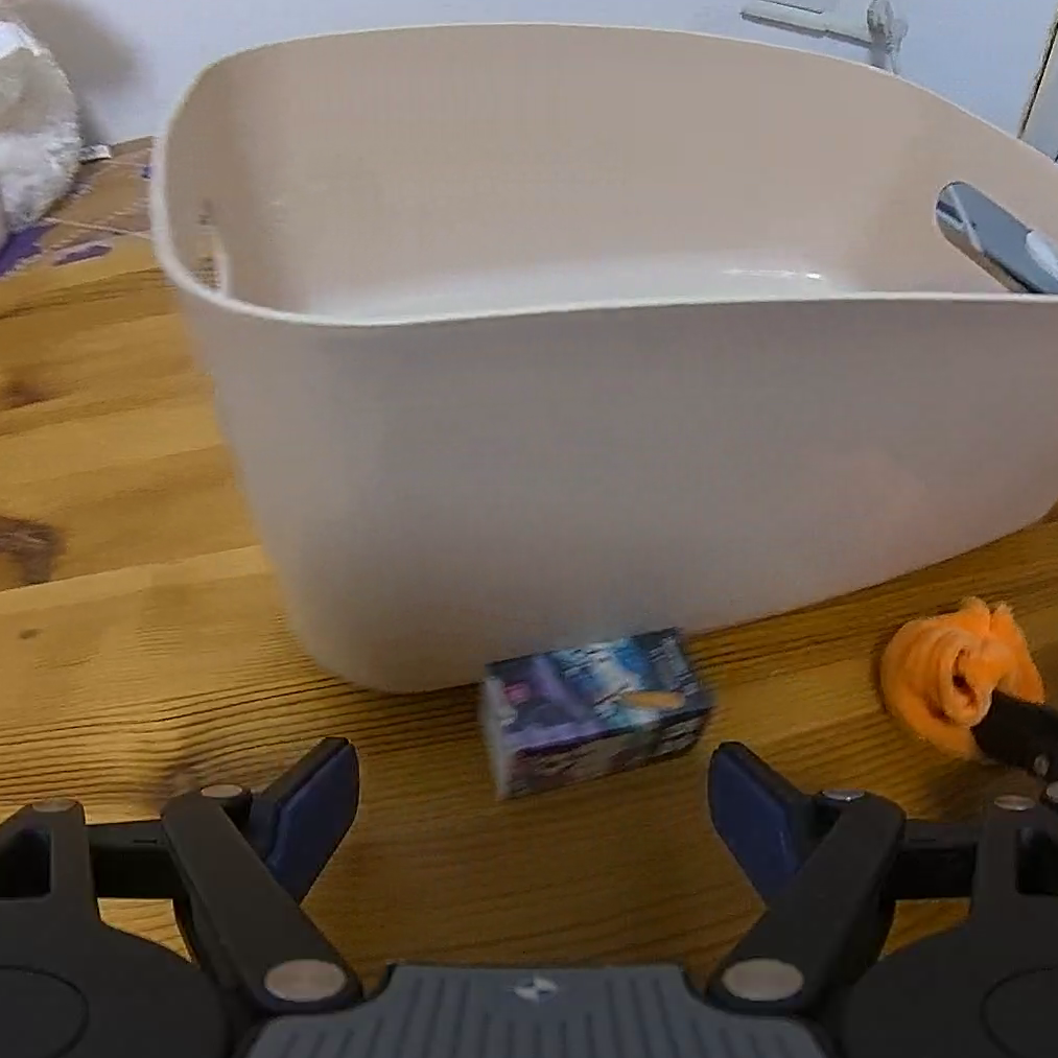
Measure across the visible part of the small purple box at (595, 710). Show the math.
Real size ≈ 3.2 cm
Edge pixels: (581, 647), (610, 774)
Size in pixels = √((610 − 581)² + (774 − 647)²) = 130 px
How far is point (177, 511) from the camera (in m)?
0.230
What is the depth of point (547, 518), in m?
0.140
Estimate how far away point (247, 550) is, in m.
0.222
